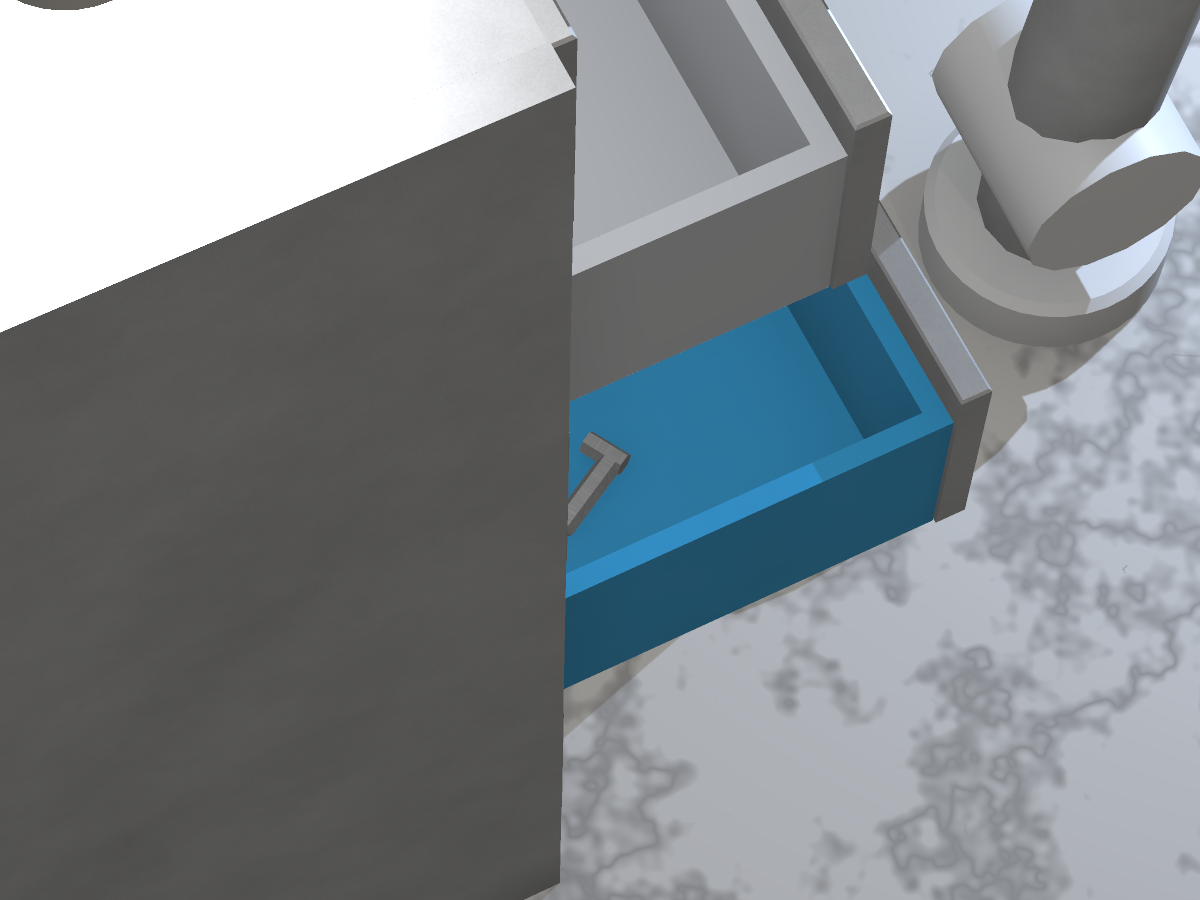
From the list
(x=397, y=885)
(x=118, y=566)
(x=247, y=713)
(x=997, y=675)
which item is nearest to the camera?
(x=118, y=566)

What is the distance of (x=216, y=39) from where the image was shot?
3.403 feet

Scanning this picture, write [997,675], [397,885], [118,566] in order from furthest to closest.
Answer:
[997,675] > [397,885] > [118,566]

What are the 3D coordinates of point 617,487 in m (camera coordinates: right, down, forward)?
(0.006, 0.014, 1.506)

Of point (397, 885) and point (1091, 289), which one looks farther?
point (1091, 289)

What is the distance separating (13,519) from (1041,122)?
1.953 feet

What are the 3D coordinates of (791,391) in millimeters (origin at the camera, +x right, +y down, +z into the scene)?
(70, -21, 1523)

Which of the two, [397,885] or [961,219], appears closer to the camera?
[397,885]

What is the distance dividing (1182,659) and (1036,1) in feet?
0.89

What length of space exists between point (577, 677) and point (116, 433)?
42.0 cm

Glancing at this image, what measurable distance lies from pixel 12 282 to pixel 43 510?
0.348 feet

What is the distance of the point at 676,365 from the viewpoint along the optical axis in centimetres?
152.7

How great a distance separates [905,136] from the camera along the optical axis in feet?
5.66

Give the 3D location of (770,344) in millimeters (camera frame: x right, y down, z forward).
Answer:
(63, -39, 1531)

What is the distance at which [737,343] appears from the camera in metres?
1.53

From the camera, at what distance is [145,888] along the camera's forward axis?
1.38 m

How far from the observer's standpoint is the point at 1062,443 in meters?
1.67

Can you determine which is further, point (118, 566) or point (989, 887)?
point (989, 887)

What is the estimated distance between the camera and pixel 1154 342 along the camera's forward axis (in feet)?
5.53

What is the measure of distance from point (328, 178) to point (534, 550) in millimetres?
284

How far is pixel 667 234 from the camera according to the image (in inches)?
46.87

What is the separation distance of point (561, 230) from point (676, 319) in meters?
0.15

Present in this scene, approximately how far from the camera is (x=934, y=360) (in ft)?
4.66
